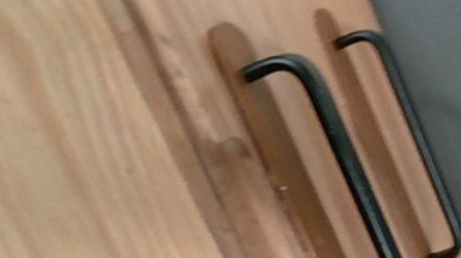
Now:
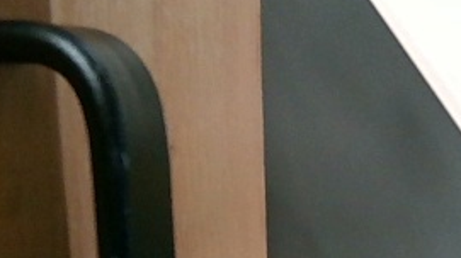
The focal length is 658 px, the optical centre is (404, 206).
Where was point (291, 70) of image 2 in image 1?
[431, 15]
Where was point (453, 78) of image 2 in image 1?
out of view
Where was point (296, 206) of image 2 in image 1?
out of view
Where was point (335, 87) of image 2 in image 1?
out of view
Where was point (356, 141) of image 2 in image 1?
out of view
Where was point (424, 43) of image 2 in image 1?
out of view
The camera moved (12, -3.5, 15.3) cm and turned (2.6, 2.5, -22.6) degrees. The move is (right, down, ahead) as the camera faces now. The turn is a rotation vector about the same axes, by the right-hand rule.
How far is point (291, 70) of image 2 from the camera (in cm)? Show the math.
Match in image 1: (431, 15)
Lens distortion: small
With the camera's turn undone = (431, 15) rotated by (-2.6, -2.5, 22.6) degrees = (467, 66)
Disparity in x = 467 - 291 = 176 px
Pixels from centre = 467 - 404 = 63 px
Depth = (focal length * move right - pixels from centre * move ahead) / disparity = (658 * 12 - 63 * 15.3) / 176 = (7896 - 963.9) / 176 = 6932.1 / 176 = 39.4 cm
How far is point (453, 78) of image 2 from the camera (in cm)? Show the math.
Match in image 1: out of view, so can't triangulate
Depth by eye: about 35.9 cm
